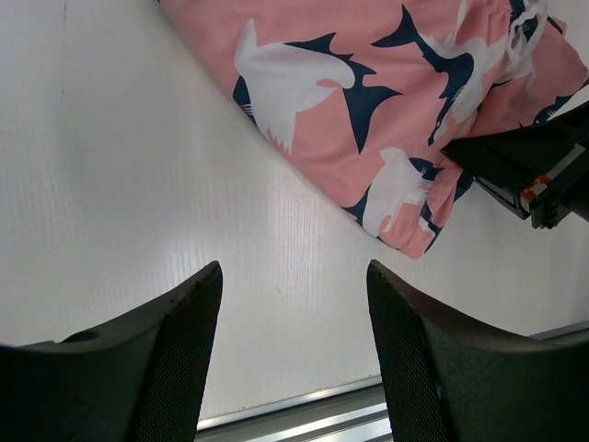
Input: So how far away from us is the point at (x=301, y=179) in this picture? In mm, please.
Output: Approximately 280 millimetres.
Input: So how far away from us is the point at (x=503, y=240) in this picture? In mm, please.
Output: Approximately 366 millimetres.
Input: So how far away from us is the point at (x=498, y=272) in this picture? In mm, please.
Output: Approximately 373 millimetres.
